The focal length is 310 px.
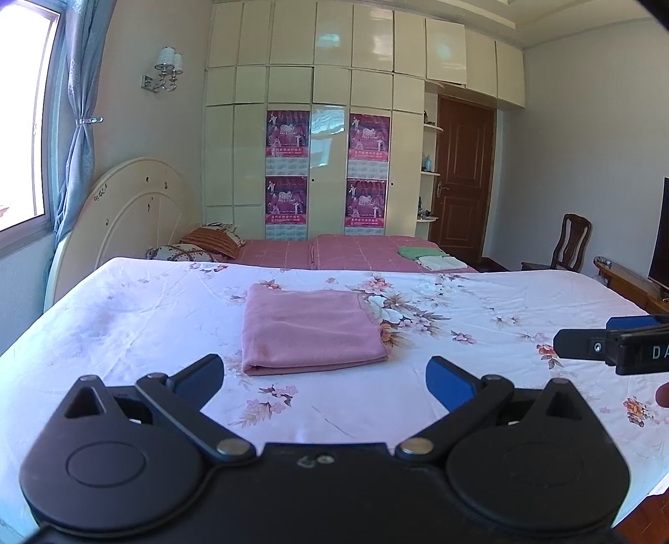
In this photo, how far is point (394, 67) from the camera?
2.432 metres

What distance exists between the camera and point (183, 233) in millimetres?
2177

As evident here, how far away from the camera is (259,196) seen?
2800 millimetres

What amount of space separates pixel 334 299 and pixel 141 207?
1.382 metres

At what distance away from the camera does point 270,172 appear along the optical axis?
273.6 centimetres

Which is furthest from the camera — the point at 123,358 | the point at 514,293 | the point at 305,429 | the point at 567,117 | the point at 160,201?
the point at 567,117

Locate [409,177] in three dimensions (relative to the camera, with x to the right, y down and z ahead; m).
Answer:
(0.808, -1.064, 2.897)

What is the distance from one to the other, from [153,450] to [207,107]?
3.078 metres

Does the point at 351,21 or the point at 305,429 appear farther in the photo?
the point at 351,21

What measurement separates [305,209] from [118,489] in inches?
116.50

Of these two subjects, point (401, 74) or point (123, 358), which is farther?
point (401, 74)

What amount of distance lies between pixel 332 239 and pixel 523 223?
7.681ft

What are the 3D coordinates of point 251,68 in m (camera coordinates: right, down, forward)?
(-0.696, -1.989, 2.308)

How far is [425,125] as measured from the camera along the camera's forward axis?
9.102 feet

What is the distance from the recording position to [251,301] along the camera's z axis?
633mm

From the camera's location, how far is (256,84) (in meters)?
2.384

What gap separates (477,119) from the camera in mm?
3105

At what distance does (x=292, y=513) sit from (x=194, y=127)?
9.357 feet

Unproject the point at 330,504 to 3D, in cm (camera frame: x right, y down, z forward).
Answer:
(0.1, 3.9, 4.6)

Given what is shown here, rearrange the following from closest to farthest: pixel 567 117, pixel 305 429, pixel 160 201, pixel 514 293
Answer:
1. pixel 305 429
2. pixel 514 293
3. pixel 160 201
4. pixel 567 117

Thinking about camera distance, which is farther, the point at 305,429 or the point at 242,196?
the point at 242,196

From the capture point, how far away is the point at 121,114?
1182 millimetres

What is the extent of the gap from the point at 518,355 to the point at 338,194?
2566 millimetres
